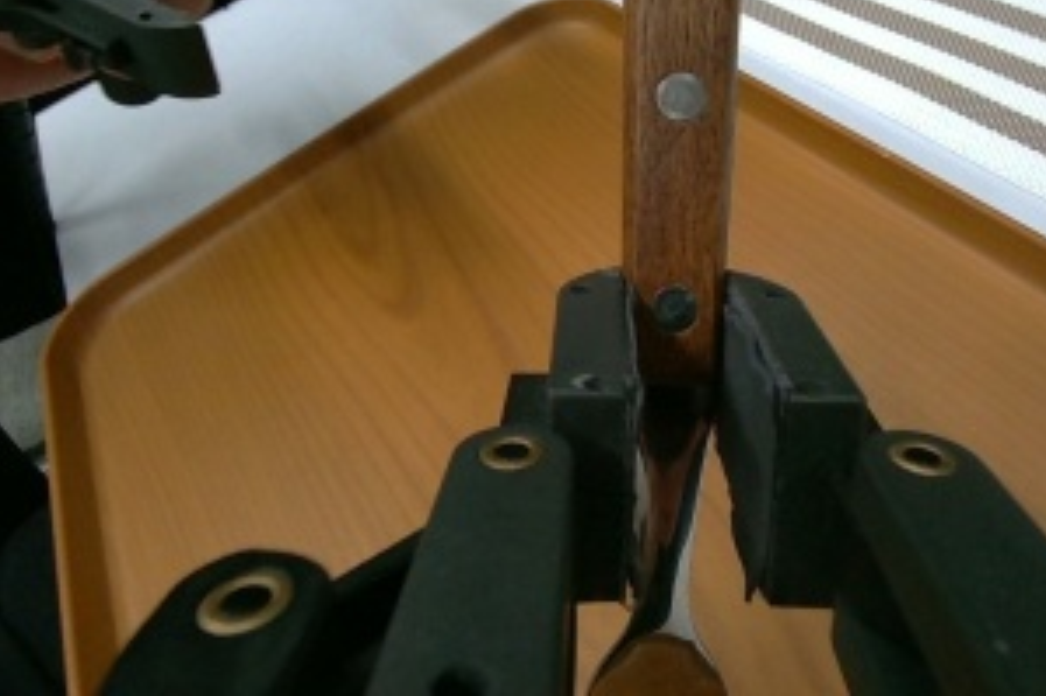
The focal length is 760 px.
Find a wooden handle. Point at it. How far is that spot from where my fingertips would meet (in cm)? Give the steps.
Where the fingertips would meet: pixel (656, 334), depth ≈ 11.2 cm
Wooden handle: pixel (662, 33), depth ≈ 8.4 cm
Ahead = object depth - fingertip depth = 8.4 - 11.2 = -2.8 cm
Right of the fingertips ≈ -0.2 cm
Down from the fingertips ≈ -3.5 cm
Distance = sqrt(ahead^2 + right^2 + down^2) = sqrt((-2.8)^2 + (-0.2)^2 + (-3.5)^2) = 4.5 cm
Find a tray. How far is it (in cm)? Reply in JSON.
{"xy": [281, 361], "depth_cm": 26.2}
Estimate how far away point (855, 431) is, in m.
0.072
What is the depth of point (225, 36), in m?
0.455
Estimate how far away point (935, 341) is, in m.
0.197
